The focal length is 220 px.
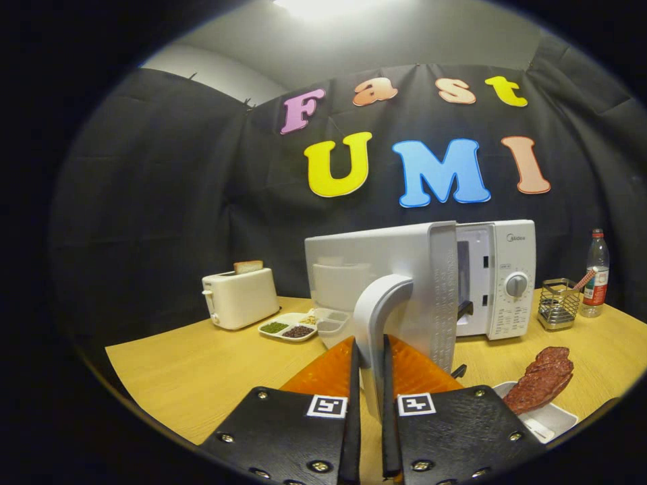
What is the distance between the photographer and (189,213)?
88.9 centimetres

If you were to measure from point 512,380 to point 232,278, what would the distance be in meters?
0.61

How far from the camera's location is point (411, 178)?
28.69 inches

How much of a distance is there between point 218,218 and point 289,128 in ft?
2.08

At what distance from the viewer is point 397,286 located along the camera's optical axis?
4.51 inches

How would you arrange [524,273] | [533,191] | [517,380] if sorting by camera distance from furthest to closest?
[533,191] → [524,273] → [517,380]

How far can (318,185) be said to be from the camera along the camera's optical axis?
0.91 meters

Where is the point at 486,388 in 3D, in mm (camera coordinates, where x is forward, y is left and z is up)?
(47, -56, -64)

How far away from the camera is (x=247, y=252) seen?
3.439 feet

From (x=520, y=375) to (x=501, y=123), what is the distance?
1.00m

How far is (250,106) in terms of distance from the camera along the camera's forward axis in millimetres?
1229

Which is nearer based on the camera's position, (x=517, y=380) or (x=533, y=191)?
(x=517, y=380)

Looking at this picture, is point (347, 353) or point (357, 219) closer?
point (347, 353)

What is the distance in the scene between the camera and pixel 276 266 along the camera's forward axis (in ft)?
3.20

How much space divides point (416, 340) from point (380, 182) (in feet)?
2.49

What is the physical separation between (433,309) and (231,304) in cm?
52.8

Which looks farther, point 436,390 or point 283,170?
point 283,170

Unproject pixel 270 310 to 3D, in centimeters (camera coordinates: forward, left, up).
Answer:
(63.6, 16.9, -23.2)

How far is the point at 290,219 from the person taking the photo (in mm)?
955

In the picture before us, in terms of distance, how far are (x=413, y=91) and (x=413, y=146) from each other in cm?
39.2

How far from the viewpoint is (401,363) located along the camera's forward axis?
0.09 metres

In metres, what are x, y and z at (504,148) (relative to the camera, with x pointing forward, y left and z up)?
(0.562, -0.659, 0.438)

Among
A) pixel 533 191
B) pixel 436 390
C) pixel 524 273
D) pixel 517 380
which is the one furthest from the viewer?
pixel 533 191
